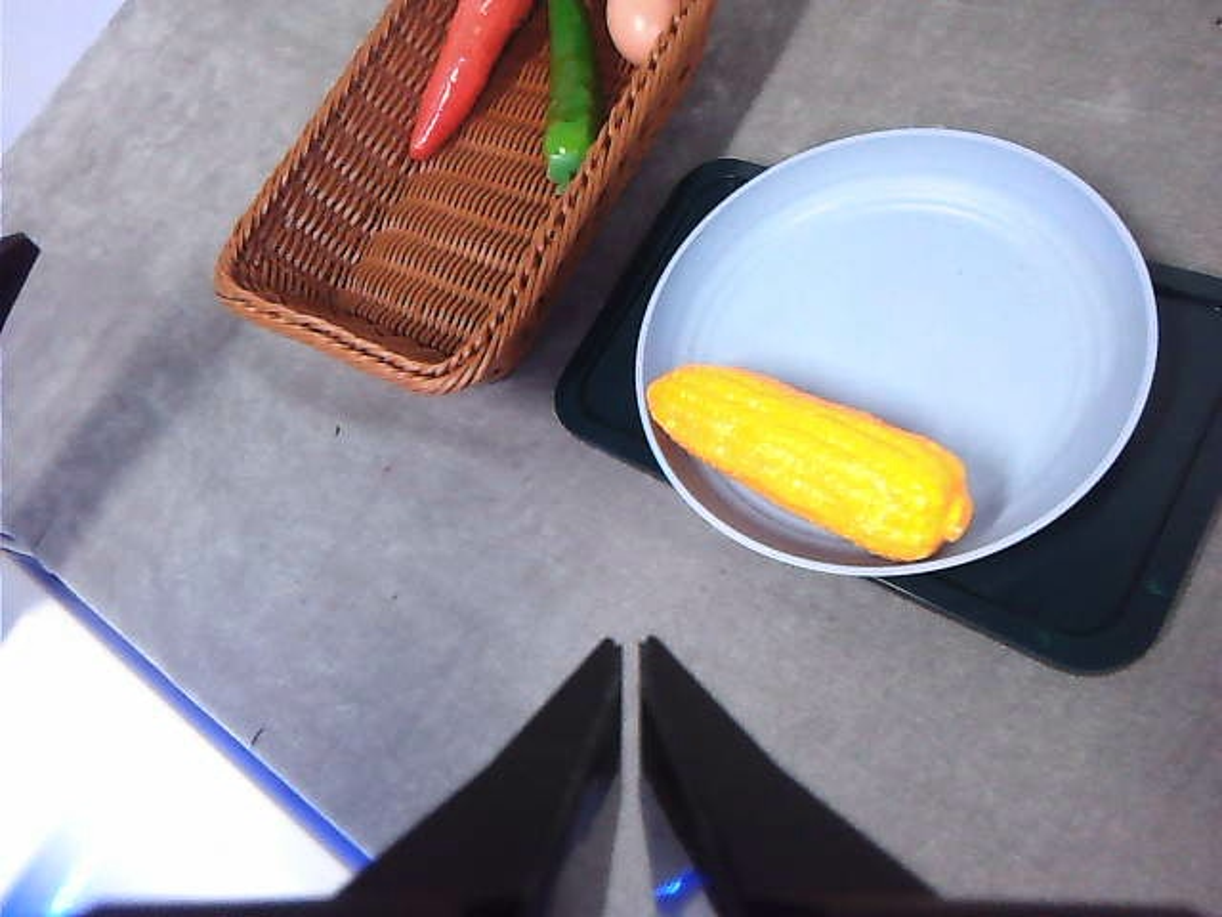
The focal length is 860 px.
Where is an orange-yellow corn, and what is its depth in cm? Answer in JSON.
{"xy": [812, 461], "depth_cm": 31.0}
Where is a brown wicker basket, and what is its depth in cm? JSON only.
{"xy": [384, 268], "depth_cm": 48.1}
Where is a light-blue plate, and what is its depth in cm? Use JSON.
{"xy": [917, 251], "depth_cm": 37.5}
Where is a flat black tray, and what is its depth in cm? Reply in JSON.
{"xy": [1070, 595], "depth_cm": 30.7}
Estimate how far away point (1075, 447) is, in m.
0.31
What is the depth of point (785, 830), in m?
0.07
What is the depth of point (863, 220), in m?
0.39
